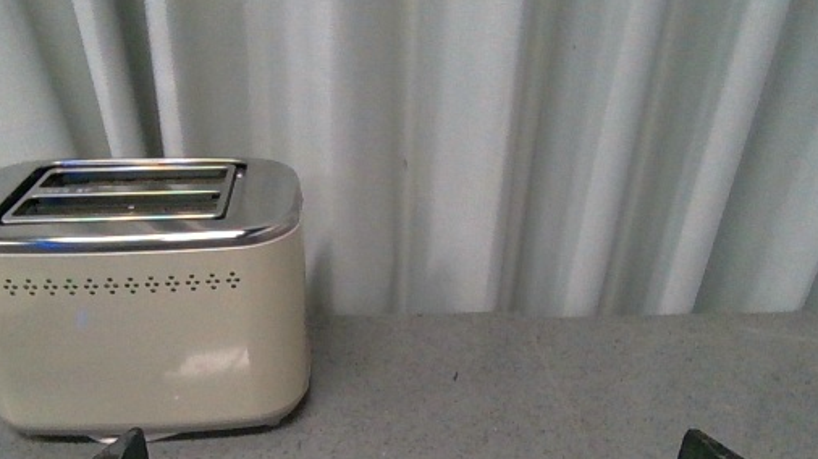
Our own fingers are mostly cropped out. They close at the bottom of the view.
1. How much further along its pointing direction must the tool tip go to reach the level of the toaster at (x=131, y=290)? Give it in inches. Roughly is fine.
12 inches
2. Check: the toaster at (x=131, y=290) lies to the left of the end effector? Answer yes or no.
yes
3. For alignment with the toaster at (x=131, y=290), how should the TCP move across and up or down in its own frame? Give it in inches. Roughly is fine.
left: 6 inches, down: 5 inches
